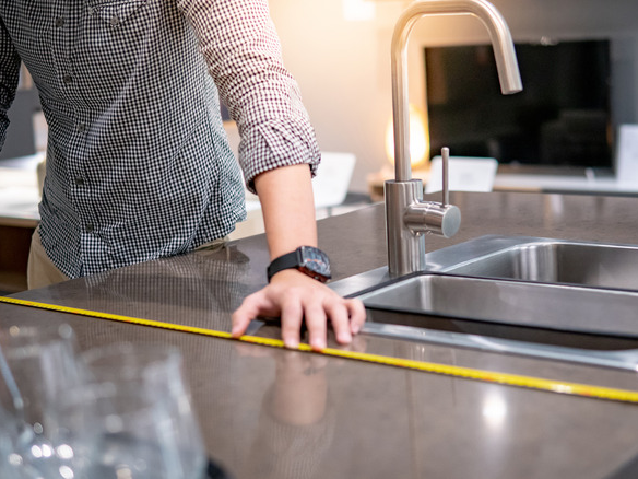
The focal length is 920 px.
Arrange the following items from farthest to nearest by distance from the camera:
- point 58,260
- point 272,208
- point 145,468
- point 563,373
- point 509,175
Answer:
point 509,175 → point 58,260 → point 272,208 → point 563,373 → point 145,468

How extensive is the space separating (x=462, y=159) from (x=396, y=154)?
3.48 m

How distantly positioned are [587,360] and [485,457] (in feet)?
0.73

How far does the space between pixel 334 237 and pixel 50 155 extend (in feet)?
1.63

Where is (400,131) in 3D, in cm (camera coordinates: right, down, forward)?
(11, -14, 120)

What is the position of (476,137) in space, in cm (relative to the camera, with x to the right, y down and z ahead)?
(83, -54, 482)

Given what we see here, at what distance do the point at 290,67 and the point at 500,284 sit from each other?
4.66 m

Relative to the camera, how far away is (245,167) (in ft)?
3.73

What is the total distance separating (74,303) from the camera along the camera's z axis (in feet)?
3.76

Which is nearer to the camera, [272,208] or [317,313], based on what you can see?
[317,313]

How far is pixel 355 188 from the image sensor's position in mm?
5461

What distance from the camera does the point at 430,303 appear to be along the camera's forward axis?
1.21 meters

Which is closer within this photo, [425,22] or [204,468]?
[204,468]

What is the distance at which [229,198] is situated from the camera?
151cm

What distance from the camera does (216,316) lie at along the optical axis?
105 centimetres

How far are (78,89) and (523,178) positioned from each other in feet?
11.4

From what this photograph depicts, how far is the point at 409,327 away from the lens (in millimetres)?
954

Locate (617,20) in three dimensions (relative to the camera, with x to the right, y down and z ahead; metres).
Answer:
(1.43, -1.05, 4.34)

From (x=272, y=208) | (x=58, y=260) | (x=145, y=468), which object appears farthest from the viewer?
(x=58, y=260)

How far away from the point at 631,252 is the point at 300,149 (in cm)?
51

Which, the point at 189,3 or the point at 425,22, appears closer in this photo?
the point at 189,3

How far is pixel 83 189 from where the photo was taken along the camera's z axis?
1446 millimetres

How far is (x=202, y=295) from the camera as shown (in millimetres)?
1148
